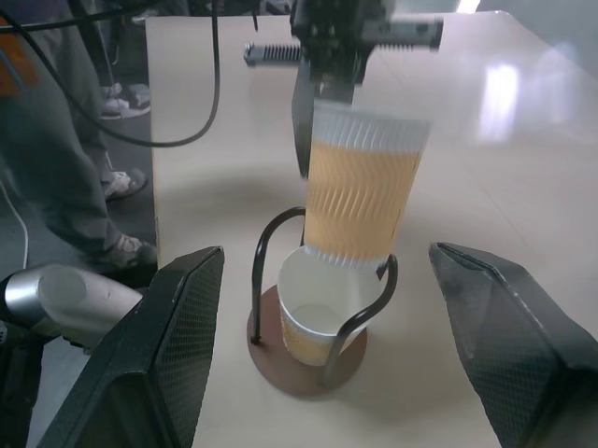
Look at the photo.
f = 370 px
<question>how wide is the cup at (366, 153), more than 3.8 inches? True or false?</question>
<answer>False.</answer>
